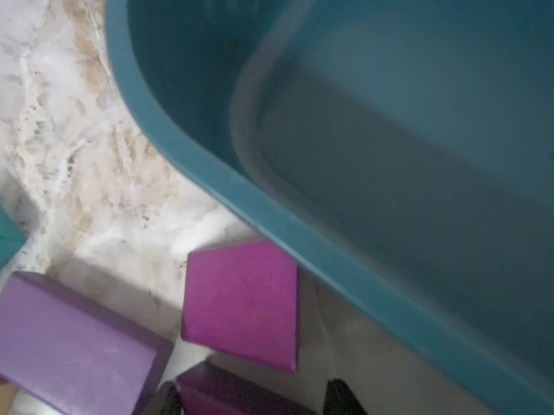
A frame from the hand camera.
Which lateral direction in the image, right or left, should the teal storage bin seen at (447, 93) be shifted to align with the gripper?
A: right
B: left
Answer: B
In the photo, does the pink block seen at (242, 288) lie right or left of the teal storage bin seen at (447, 93)?
A: left
B: right
Answer: A
If the goal is to widen the gap to the teal storage bin seen at (447, 93), should the gripper travel up or down in the image?
A: down
B: up
Answer: A
Which vertical image direction gets the gripper out of the way of the pink block seen at (242, 288)?
A: up
B: down
Answer: B
Would the fingertips overshoot the level of the teal storage bin seen at (447, 93) were the gripper moved 30 mm forward along its axis?
A: Yes
B: No
Answer: B
